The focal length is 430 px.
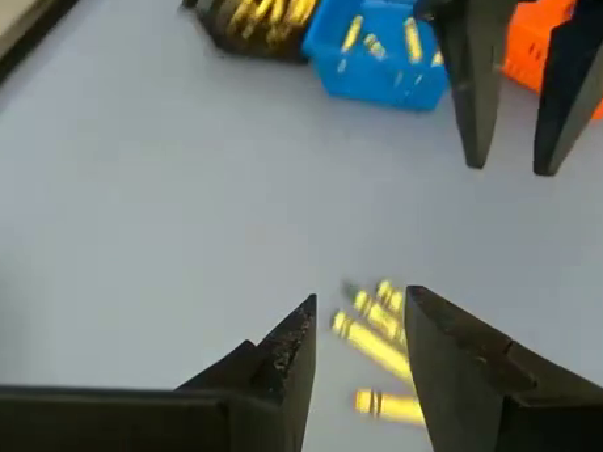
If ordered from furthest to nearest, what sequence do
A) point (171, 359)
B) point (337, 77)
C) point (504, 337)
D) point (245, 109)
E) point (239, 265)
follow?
point (245, 109) → point (337, 77) → point (239, 265) → point (171, 359) → point (504, 337)

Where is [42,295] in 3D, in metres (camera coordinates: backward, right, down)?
(-0.290, -0.176, 0.047)

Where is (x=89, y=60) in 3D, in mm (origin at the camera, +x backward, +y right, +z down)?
(-399, -197, -154)

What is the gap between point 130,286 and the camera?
11.36 inches

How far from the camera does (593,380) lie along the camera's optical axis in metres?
0.236

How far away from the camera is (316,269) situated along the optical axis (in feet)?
0.928

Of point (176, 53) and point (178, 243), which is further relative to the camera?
point (176, 53)

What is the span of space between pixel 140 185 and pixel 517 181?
279 millimetres

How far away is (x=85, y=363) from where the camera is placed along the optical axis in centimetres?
26.6

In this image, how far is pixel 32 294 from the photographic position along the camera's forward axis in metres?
0.292

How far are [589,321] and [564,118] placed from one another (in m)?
0.147

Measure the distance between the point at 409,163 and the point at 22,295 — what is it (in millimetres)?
289

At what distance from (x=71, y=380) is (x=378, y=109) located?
0.290 m

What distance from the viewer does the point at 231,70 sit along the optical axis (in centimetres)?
37.8

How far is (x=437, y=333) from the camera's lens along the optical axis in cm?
7.8

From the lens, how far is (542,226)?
0.930 feet

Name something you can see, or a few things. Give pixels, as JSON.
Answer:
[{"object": "blue tray", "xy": [380, 53]}]

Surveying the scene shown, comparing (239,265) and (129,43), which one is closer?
(239,265)
